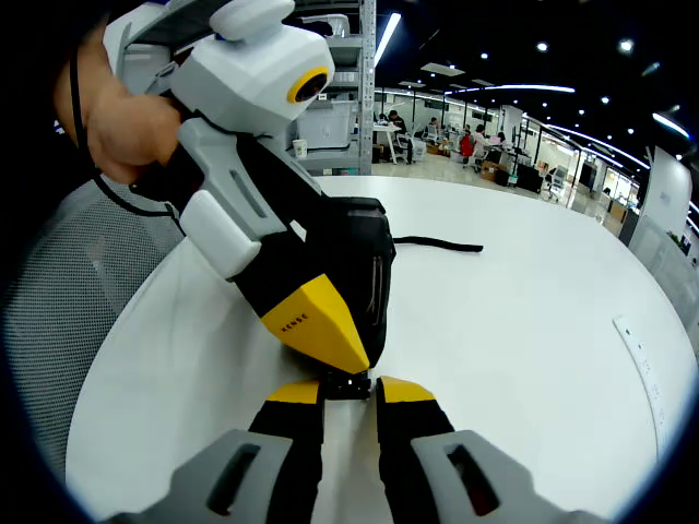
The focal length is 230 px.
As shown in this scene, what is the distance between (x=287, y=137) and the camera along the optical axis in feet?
3.49

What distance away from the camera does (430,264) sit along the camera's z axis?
0.23 meters

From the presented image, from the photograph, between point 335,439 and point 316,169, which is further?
point 316,169

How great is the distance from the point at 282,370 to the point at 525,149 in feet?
20.59

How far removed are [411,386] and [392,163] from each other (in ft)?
14.71

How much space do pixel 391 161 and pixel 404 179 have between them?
4027mm

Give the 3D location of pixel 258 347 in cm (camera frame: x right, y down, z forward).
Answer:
(-6.7, 5.5, 14.6)

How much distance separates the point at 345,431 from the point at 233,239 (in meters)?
0.11

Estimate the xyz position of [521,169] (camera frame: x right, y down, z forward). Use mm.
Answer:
(3411, -2039, 3443)

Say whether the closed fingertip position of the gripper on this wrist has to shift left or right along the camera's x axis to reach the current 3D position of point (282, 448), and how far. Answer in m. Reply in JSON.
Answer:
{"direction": "left", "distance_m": 0.025}

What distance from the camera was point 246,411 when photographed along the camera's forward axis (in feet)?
0.35

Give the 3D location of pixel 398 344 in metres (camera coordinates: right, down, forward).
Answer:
(0.031, 0.051, 0.152)

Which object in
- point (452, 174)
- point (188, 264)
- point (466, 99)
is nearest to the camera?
point (188, 264)

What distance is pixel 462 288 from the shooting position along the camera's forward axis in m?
0.20

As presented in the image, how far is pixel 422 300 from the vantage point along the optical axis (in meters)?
0.19

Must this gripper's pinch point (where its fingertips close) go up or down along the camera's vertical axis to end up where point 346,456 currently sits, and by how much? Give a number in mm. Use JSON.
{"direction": "down", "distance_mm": 36}

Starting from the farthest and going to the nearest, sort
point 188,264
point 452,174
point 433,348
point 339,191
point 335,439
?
point 452,174 → point 339,191 → point 188,264 → point 433,348 → point 335,439

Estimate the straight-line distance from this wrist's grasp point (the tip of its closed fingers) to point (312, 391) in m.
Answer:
0.04

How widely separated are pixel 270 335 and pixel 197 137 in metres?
0.14

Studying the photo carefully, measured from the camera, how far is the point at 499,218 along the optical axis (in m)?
0.34

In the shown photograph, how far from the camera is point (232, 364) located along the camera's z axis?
0.13 m

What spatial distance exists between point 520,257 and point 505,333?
0.487 feet

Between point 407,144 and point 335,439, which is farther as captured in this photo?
point 407,144

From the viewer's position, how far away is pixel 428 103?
470.6 cm

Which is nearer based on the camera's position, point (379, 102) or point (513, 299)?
point (513, 299)

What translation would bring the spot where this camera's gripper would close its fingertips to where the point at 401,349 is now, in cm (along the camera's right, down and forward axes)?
(2.8, -0.7, 2.3)

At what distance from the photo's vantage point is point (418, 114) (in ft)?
16.03
